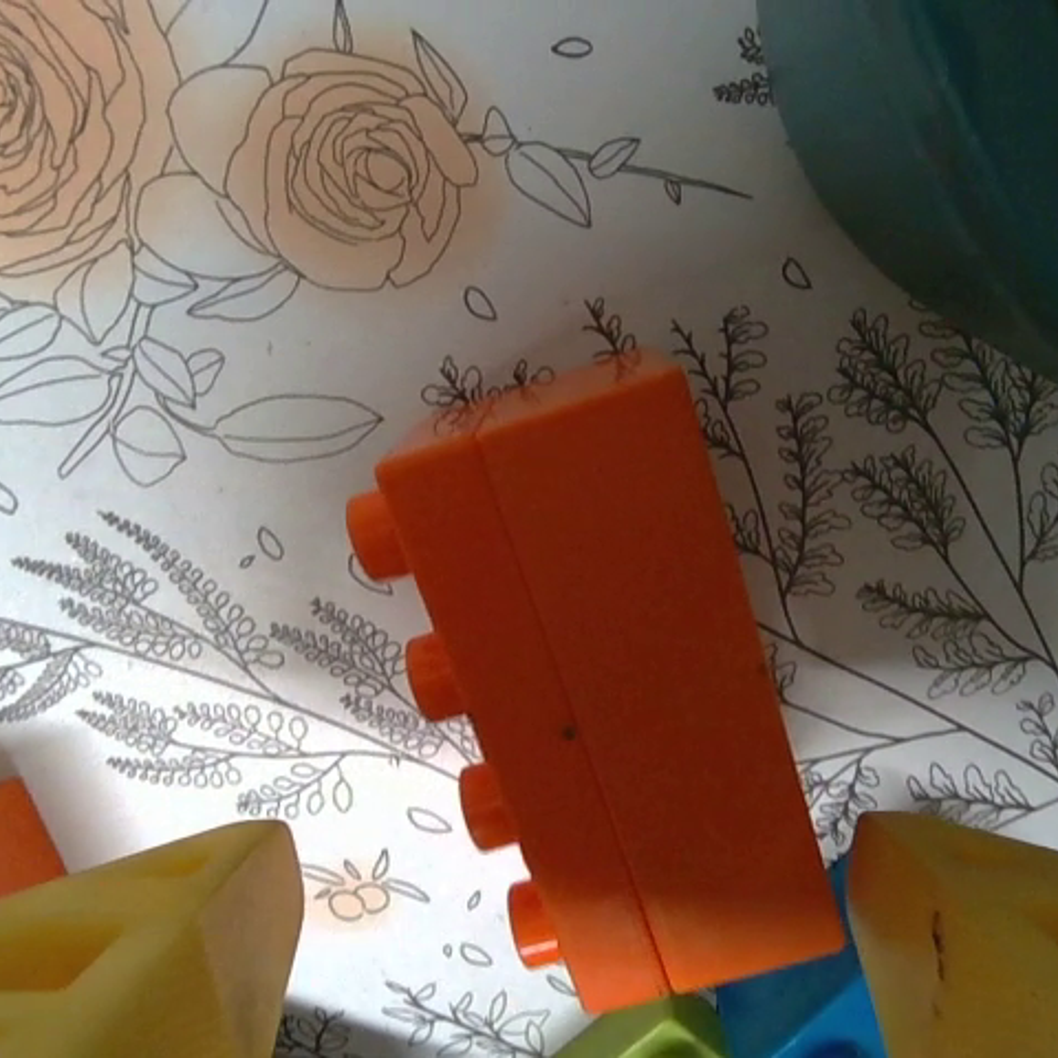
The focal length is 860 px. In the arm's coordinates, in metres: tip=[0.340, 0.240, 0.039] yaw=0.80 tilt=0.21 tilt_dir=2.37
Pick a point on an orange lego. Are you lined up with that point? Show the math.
Orange lego: pixel (591, 728)
Spot straight below the gripper: (575, 856)
Gap right in the picture ≈ 0.002 m
Gap up in the picture ≈ 0.018 m
Picture right, in the arm's axes = (cos(yaw), sin(yaw)) = (cos(0.80), sin(0.80)) = (0.697, 0.717)
Picture up, in the arm's axes = (-sin(yaw), cos(yaw)) = (-0.717, 0.697)
Move = gap right × picture right + gap up × picture up = 0.002 × (0.697, 0.717) + 0.018 × (-0.717, 0.697) = (-0.012, 0.014) m
Goal = tip + move = (0.340, 0.240) + (-0.012, 0.014) = (0.328, 0.254) m
Distance to move = √((-0.012)² + 0.014²) = 0.018 m
Lined up (within 0.02 m)? 0.018 < 0.02, so yes
